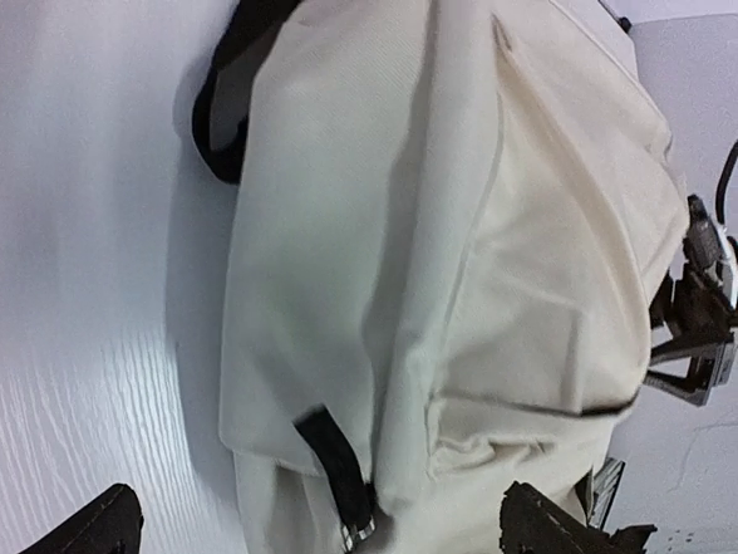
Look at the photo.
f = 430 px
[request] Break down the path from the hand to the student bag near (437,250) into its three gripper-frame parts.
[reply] 0.032 meters right / 0.046 meters up / 0.054 meters forward
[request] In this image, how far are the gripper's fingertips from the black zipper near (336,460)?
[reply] Roughly 0.034 meters
